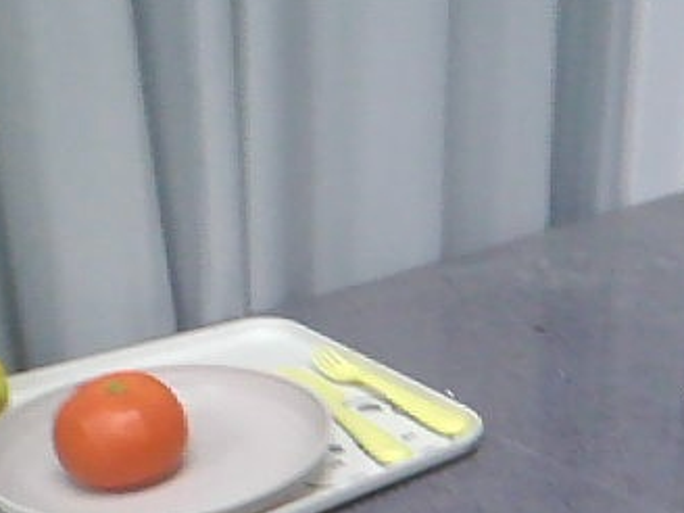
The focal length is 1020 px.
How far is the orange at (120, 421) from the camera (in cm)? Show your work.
True size ≈ 6.7 cm
Opposite edges: (120, 372), (120, 491)
Size in pixels = 491 - 372 = 119 px
Distance from the camera = focal length * true size / size in pixels = 1020 * 6.7 / 119 = 57.4 cm
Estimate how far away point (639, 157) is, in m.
1.23
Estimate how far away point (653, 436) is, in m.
0.67
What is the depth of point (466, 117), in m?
1.04
